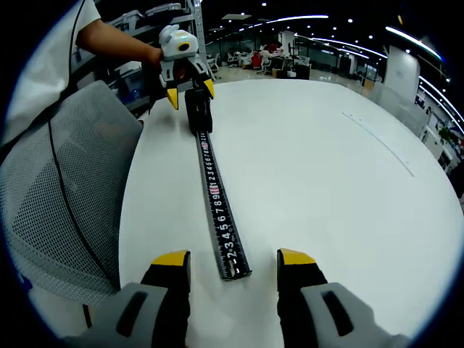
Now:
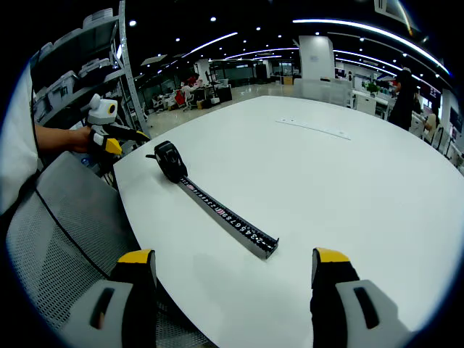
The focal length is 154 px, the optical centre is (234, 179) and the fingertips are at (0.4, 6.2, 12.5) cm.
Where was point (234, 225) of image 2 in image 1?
[216, 217]
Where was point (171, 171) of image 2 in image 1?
[193, 121]
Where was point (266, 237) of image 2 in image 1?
[242, 257]
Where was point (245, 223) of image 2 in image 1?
[230, 221]
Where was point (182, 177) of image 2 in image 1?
[203, 131]
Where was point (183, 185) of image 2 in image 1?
[199, 141]
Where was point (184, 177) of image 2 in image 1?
[205, 133]
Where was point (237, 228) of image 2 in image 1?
[217, 223]
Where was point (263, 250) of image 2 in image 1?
[225, 271]
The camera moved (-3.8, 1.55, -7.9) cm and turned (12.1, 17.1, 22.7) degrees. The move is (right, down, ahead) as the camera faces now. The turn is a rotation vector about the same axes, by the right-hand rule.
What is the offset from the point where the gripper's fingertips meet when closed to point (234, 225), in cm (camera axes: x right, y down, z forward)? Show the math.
In image 1: (216, 217)
Lens distortion: small
With the camera's turn undone = (216, 217) rotated by (-12.1, -17.1, -22.7) degrees = (190, 272)
Parallax in y = 272 − 225 = 47 px
Pixels from centre = 272 − 179 = 93 px
Depth = (focal length × move down − pixels from centre × move ahead) / parallax = (154 × 1.55 − 93 × (-7.9)) / 47 = (238.7 − (-734.7)) / 47 = 973.4 / 47 = 20.7 cm
Right of the camera ≈ 0.0 cm
Down from the camera ≈ 6.4 cm
Offset = (right, down, depth) − fingertips = (0.0, 6.4, 20.7) − (0.4, 6.2, 12.5) = (-0.4, 0.2, 8.2) cm
Between the fingers? no
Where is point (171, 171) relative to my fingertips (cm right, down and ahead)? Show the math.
In image 1: (193, 121)
Lens distortion: small
With the camera's turn undone = (193, 121) rotated by (-12.1, -17.1, -22.7) degrees = (126, 181)
Parallax in x = 126 − 171 = -45 px
Pixels from centre = 126 − 234 = -108 px
Depth = (focal length × move right − pixels from centre × move ahead) / parallax = (154 × (-3.8) − (-108) × (-7.9)) / (-45) = (-585.2 − 853.2) / (-45) = -1438.4 / (-45) = 32.0 cm
Right of the camera ≈ -14.0 cm
Down from the camera ≈ -1.9 cm
Offset = (right, down, depth) − fingertips = (-14.0, -1.9, 32.0) − (0.4, 6.2, 12.5) = (-14.4, -8.1, 19.5) cm
Between the fingers? no
